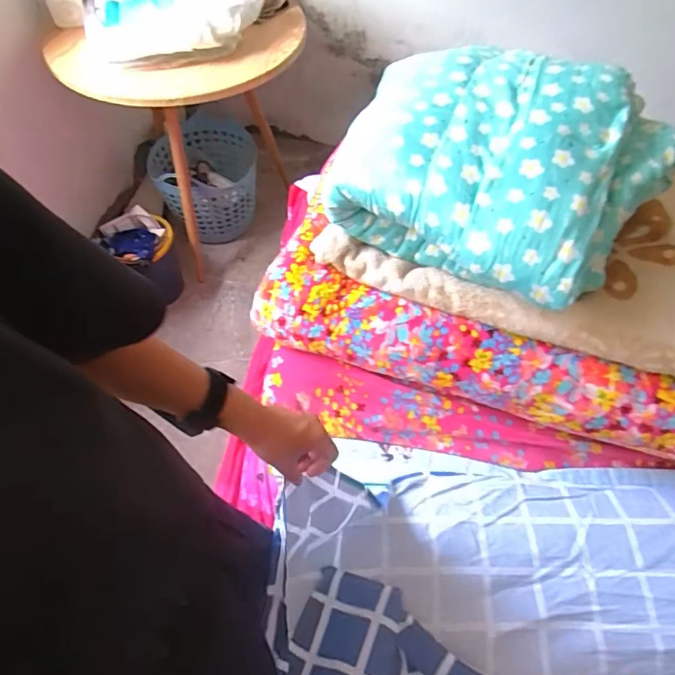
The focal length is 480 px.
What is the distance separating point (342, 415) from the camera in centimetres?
90.7

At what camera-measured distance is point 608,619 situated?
74.5 cm

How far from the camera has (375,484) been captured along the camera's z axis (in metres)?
0.859

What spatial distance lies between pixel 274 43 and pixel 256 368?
813mm

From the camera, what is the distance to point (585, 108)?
0.651m

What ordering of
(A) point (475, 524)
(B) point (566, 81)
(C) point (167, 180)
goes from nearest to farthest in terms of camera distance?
(B) point (566, 81)
(A) point (475, 524)
(C) point (167, 180)

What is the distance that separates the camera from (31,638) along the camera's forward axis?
1.106 feet

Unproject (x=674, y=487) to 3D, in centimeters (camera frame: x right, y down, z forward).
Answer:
(58.1, 25.5, 86.8)

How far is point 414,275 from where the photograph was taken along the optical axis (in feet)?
2.678

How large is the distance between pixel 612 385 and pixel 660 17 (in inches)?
56.90

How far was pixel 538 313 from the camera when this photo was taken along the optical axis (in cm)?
74.9

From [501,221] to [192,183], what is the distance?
1.112m

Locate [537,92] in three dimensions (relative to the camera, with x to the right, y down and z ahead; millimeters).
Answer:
(289, -358, 677)

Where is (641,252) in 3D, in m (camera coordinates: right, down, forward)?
(0.497, -0.142, 0.792)

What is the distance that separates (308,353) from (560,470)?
1.652 feet

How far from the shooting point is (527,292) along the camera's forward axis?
2.072 ft

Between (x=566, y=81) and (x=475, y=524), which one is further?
(x=475, y=524)

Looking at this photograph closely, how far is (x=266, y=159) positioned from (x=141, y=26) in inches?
36.80

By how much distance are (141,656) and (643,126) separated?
34.87 inches

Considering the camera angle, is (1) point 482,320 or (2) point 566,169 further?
(1) point 482,320

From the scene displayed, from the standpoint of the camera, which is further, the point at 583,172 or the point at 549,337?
the point at 549,337

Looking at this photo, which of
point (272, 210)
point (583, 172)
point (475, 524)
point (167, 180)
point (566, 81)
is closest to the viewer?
point (583, 172)

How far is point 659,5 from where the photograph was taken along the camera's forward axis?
1.457m
